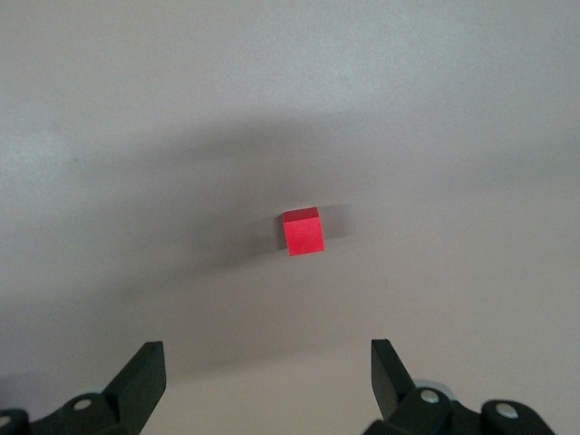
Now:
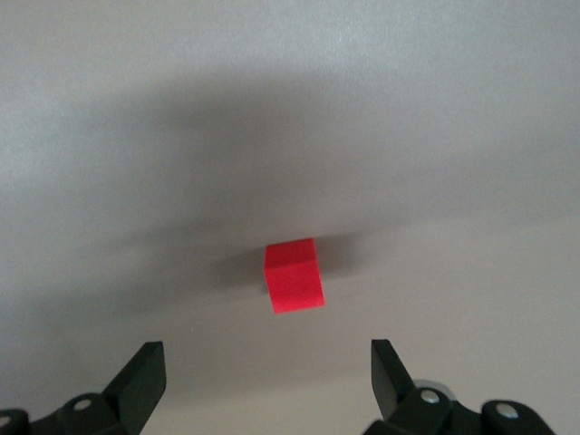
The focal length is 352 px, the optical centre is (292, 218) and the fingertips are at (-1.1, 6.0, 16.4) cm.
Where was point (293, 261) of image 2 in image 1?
[303, 218]
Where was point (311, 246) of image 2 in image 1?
[316, 210]
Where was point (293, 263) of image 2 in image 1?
[303, 218]
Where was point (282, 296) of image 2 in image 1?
[295, 242]
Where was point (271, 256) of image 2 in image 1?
[287, 216]
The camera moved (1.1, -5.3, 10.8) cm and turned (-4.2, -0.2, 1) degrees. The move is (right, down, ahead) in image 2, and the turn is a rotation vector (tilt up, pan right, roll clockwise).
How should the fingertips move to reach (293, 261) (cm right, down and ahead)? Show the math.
Match in image 1: (303, 218)
Lens distortion: small
With the camera's turn undone = (303, 218) rotated by (4.2, 0.2, -1) degrees = (304, 192)
Shift in y = 192 - 261 = -69 px
Pixels from centre = 192 - 218 = -26 px
Depth = (focal length · move down - pixels from centre · move ahead) / shift = (352 · (-5.3) - (-26) · 10.8) / (-69) = (-1865.6 - (-280.8)) / (-69) = -1584.8 / (-69) = 23.0 cm
Right of the camera = (x - centre x) · depth / focal length = (293 - 292) · 23.0 / 352 = 0.1 cm
Down from the camera = (y - centre y) · depth / focal length = (261 - 218) · 23.0 / 352 = 2.8 cm
Offset = (right, down, depth) - fingertips = (0.1, 2.8, 23.0) - (-1.1, 6.0, 16.4) = (1.2, -3.2, 6.6) cm
Is that point where the fingertips would close? no
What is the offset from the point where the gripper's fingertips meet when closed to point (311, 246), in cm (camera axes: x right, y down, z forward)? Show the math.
Match in image 1: (316, 210)
Lens distortion: small
With the camera's turn undone = (316, 210) rotated by (4.2, 0.2, -1) degrees = (317, 184)
Shift in y = 184 - 246 = -62 px
Pixels from centre = 184 - 218 = -34 px
Depth = (focal length · move down - pixels from centre · move ahead) / shift = (352 · (-5.3) - (-34) · 10.8) / (-62) = (-1865.6 - (-367.2)) / (-62) = -1498.4 / (-62) = 24.2 cm
Right of the camera = (x - centre x) · depth / focal length = (311 - 292) · 24.2 / 352 = 1.3 cm
Down from the camera = (y - centre y) · depth / focal length = (246 - 218) · 24.2 / 352 = 1.9 cm
Offset = (right, down, depth) - fingertips = (1.3, 1.9, 24.2) - (-1.1, 6.0, 16.4) = (2.4, -4.1, 7.8) cm
Is that point where the fingertips would close? no
